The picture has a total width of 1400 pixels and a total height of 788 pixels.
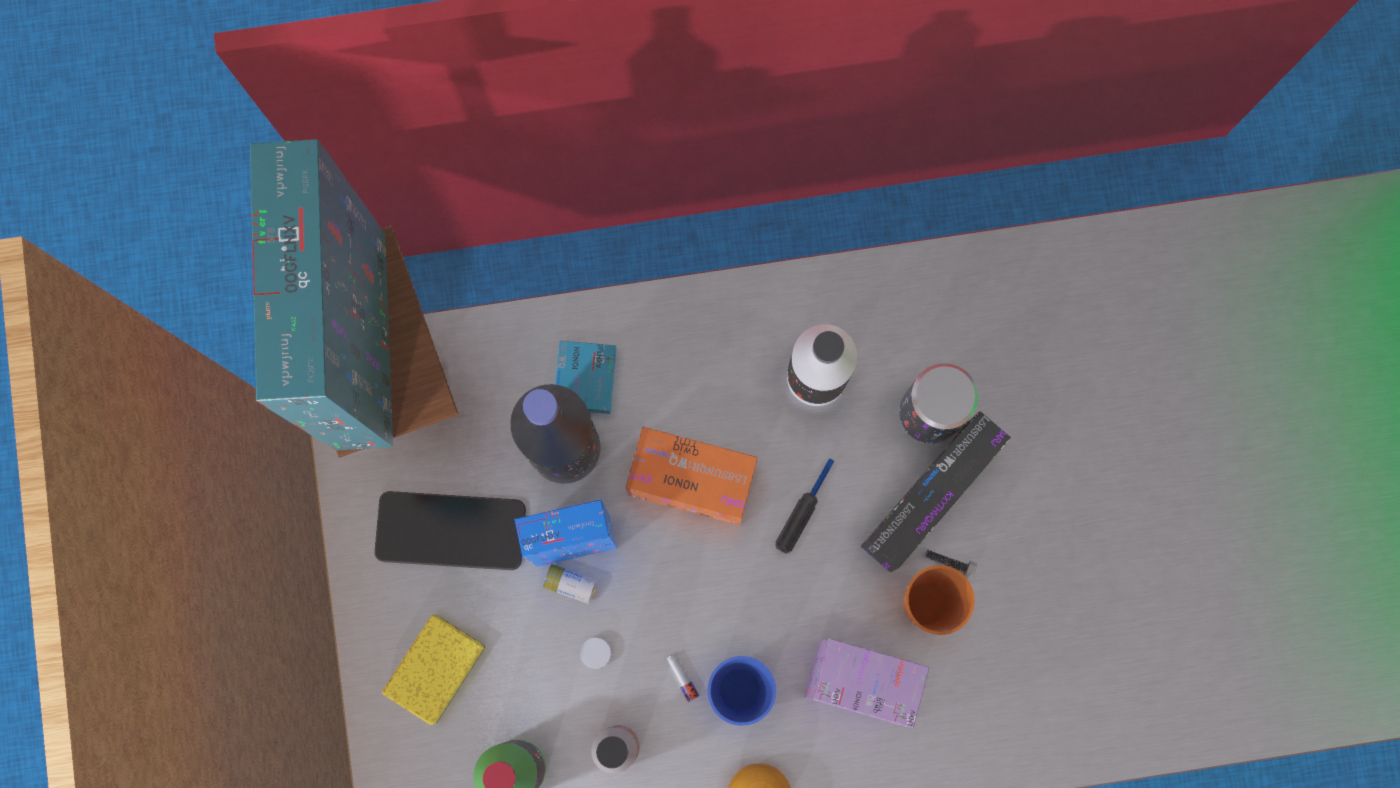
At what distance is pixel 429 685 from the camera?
184.3 cm

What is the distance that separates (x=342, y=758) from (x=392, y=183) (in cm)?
77.7

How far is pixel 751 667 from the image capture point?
183.1cm

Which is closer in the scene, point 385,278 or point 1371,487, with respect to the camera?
point 385,278

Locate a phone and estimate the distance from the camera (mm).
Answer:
(448, 530), 1890 mm

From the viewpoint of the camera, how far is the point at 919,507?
1.820 m

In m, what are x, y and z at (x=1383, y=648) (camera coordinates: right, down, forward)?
(0.706, 0.263, 1.881)

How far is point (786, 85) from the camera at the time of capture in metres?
2.150

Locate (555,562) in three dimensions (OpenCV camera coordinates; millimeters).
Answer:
(-150, 175, 1891)

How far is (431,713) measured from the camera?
183.9cm

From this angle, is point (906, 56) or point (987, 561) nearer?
point (987, 561)

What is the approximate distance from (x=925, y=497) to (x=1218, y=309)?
395mm

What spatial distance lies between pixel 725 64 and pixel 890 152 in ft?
1.725

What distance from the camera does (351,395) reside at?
4.813 feet

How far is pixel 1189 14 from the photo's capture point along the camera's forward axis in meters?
2.116

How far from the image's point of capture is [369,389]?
155.4 centimetres

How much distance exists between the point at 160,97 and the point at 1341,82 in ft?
5.777

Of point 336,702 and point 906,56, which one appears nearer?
point 906,56
